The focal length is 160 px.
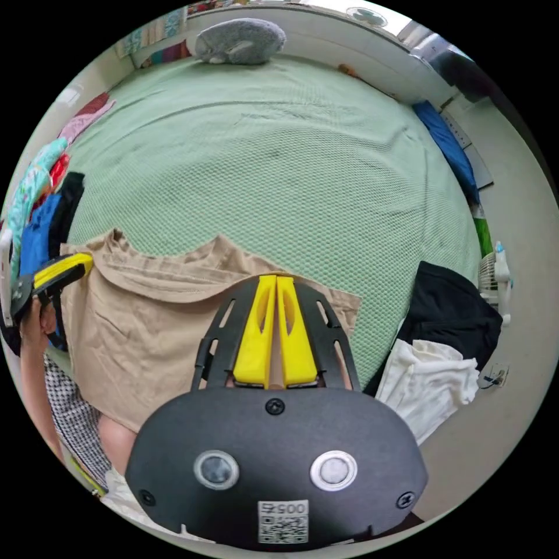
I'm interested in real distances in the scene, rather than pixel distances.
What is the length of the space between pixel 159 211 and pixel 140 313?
16.1 cm

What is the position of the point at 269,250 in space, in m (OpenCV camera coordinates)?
(-0.015, -0.043, 0.212)

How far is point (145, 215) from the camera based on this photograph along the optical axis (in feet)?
0.648

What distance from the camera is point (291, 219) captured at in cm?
22.1

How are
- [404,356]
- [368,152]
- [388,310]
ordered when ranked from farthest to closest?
[368,152] > [388,310] > [404,356]

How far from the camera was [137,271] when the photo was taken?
0.587ft

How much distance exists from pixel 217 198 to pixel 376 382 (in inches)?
14.61

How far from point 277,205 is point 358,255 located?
0.461 feet

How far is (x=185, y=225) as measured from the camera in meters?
0.205

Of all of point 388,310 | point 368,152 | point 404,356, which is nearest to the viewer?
point 404,356

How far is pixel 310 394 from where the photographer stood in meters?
0.047

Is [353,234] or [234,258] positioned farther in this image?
[353,234]

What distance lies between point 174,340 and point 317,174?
328 millimetres

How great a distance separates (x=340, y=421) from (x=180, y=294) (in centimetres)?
20.4

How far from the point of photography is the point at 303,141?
0.243m

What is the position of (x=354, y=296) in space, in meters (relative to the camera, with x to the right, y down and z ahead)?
(0.100, 0.019, 0.209)

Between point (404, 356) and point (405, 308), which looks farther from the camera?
point (405, 308)

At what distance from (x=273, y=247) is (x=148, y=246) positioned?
0.195m

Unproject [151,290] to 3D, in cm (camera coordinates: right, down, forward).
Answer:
(-17.4, 1.0, 17.7)

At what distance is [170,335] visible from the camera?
0.566 ft

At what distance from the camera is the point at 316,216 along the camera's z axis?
8.87 inches

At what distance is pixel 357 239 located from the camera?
228mm

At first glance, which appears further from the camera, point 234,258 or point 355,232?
point 355,232
